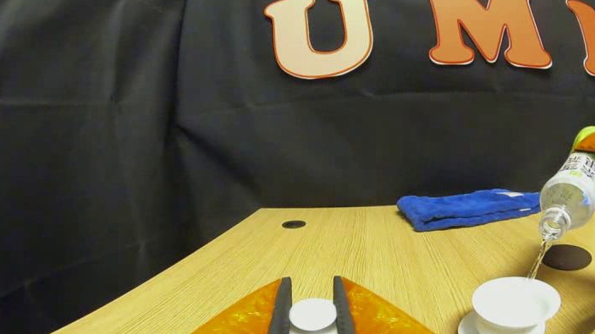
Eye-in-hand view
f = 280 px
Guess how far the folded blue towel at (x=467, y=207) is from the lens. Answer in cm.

I'd estimate 53.5 cm.

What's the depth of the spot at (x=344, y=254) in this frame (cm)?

47.3 cm from the camera.

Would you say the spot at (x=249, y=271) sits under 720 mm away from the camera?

Yes.

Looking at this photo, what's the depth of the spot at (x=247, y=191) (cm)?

It's roughly 86.6 cm from the lens.

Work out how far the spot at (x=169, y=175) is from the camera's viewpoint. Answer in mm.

It's about 735 mm away.

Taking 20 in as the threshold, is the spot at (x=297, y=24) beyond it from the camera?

Yes.

